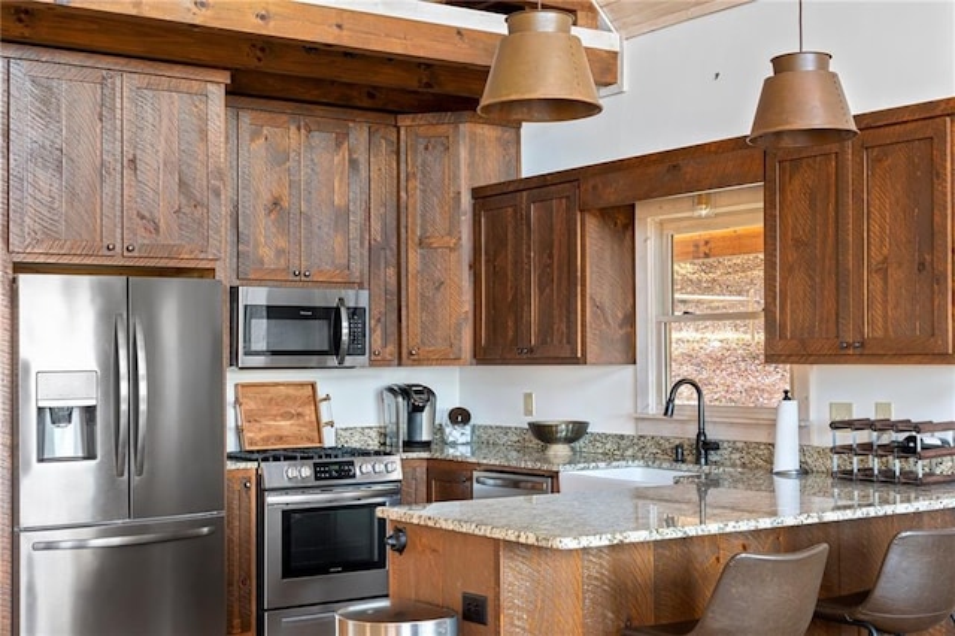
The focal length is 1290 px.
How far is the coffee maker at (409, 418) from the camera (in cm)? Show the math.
Edges: (409, 383), (409, 451)
Real span ≈ 34.6 cm
Span in pixels = 451 - 383 = 68 px
Depth = focal length * real span / span in pixels = 1290 * 34.6 / 68 = 656.4 cm
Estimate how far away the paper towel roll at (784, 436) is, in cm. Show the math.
Edges: (789, 389), (783, 474)
Real span ≈ 32.0 cm
Span in pixels = sqrt((789 - 783)^2 + (474 - 389)^2) = 85 px
Depth = focal length * real span / span in pixels = 1290 * 32.0 / 85 = 485.6 cm
